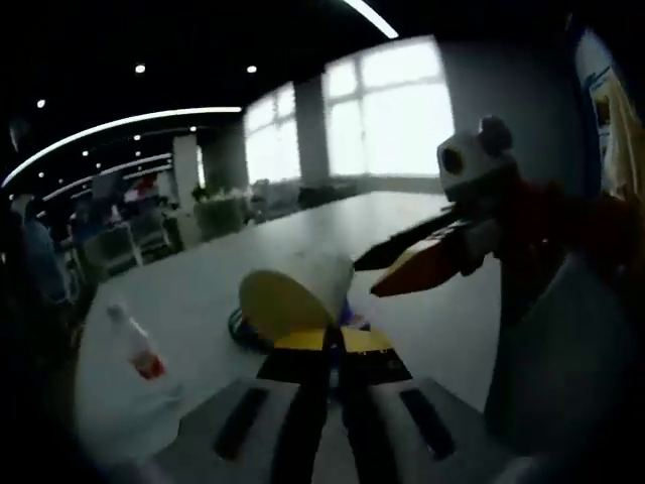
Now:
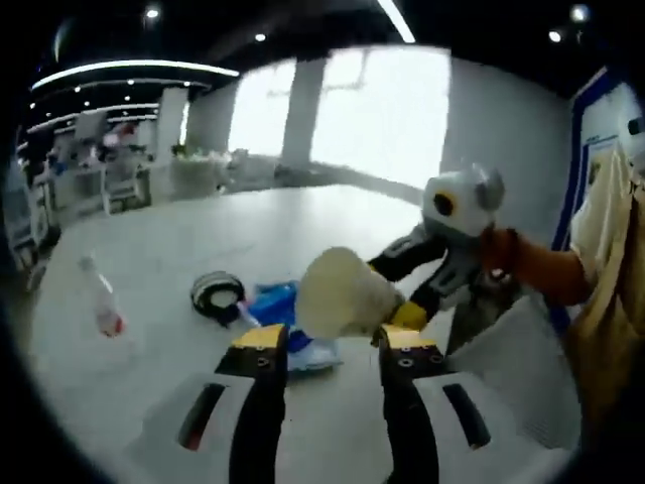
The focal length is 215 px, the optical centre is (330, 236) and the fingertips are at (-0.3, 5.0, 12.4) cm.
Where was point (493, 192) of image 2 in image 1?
[497, 138]
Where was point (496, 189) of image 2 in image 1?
[499, 133]
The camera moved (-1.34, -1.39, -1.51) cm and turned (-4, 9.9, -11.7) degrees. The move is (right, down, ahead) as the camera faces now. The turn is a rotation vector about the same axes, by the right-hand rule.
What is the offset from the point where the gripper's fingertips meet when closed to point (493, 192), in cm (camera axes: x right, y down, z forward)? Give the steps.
Same point in image 1: (497, 138)
Lens distortion: too large to triangulate
Depth ≈ 15.6 cm
Right of the camera ≈ 15.3 cm
Down from the camera ≈ -4.2 cm
From the fingertips = (right, down, depth) − fingertips = (15.3, -4.2, 15.6) − (-0.3, 5.0, 12.4) = (15.6, -9.2, 3.2) cm
Would closing now pinch that exact spot? no
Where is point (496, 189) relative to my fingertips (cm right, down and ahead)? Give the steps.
Same point in image 1: (499, 133)
Lens distortion: too large to triangulate
Depth ≈ 15.5 cm
Right of the camera ≈ 15.7 cm
Down from the camera ≈ -4.5 cm
From the fingertips = (right, down, depth) − fingertips = (15.7, -4.5, 15.5) − (-0.3, 5.0, 12.4) = (16.0, -9.5, 3.1) cm
Would closing now pinch that exact spot? no
